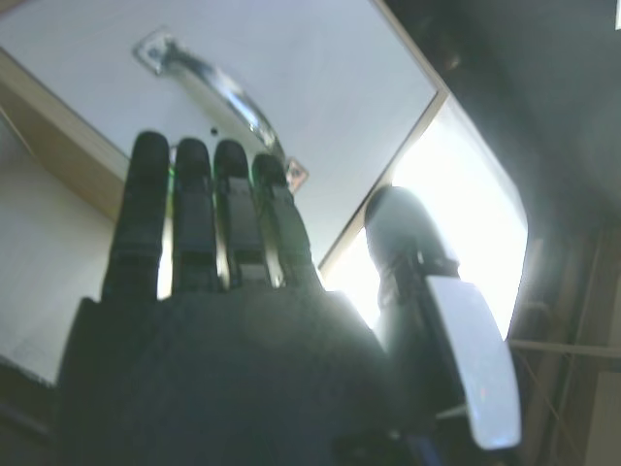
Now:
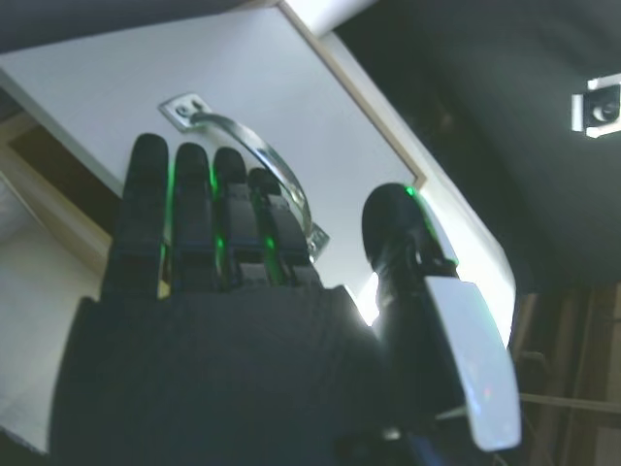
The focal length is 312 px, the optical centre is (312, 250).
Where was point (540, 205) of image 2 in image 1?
[558, 142]
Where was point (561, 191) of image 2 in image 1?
[581, 126]
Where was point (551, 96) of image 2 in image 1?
[577, 16]
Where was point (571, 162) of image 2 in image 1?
[593, 92]
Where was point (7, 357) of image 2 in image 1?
[12, 294]
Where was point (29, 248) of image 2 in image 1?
[24, 181]
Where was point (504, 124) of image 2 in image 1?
[523, 52]
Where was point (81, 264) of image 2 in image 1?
[80, 198]
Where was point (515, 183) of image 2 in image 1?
[532, 119]
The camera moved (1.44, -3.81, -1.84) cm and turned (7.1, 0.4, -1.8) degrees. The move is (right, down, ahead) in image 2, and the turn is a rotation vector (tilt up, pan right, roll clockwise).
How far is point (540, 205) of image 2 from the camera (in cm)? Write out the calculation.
In image 1: (558, 142)
Lens distortion: too large to triangulate
Depth ≈ 79.4 cm
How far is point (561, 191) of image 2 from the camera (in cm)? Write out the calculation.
In image 1: (581, 126)
Lens distortion: too large to triangulate
Depth ≈ 74.7 cm
